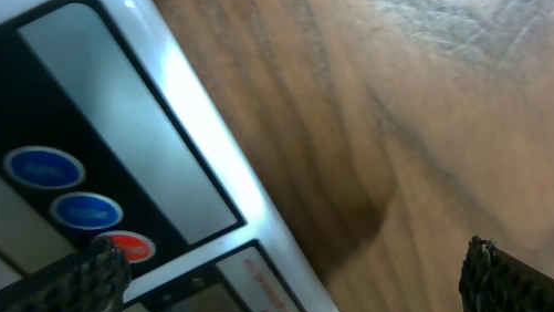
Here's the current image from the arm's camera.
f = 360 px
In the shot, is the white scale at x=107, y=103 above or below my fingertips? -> In the shot, the white scale at x=107, y=103 is above the fingertips.
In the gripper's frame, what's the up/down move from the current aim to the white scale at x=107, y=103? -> Estimate: 1.7in up.
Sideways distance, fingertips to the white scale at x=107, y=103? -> Probably 1.6in to the left.
